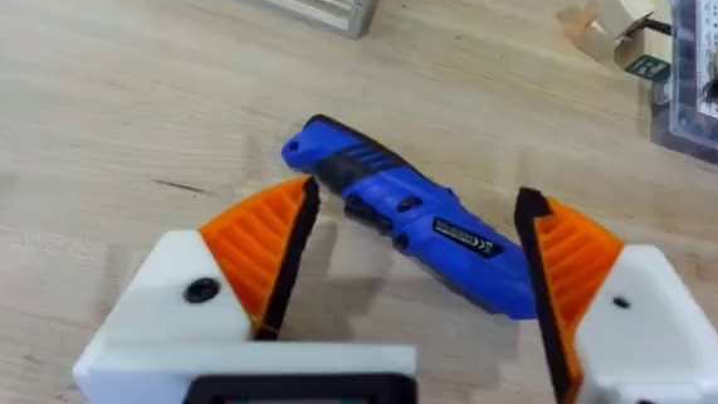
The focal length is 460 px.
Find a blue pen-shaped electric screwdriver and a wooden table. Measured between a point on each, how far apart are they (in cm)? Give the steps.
Blue pen-shaped electric screwdriver: at (409, 218), depth: about 28.9 cm
Wooden table: at (113, 101), depth: about 31.1 cm
Difference across the image: about 21.4 cm
Depth difference = 31.1 - 28.9 = 2.2 cm
Total distance = sqrt(difference across the image^2 + depth difference^2) = sqrt(21.4^2 + 2.2^2) = 21.5 cm
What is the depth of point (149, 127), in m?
0.311
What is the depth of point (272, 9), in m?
0.361
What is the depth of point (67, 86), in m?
0.307
